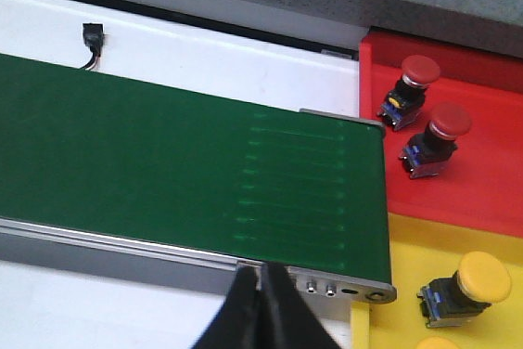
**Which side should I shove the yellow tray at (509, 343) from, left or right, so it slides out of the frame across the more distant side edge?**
right

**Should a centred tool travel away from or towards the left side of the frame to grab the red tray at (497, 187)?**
away from

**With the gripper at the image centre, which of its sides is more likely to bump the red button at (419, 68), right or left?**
right

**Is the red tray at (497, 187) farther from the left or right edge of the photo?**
left

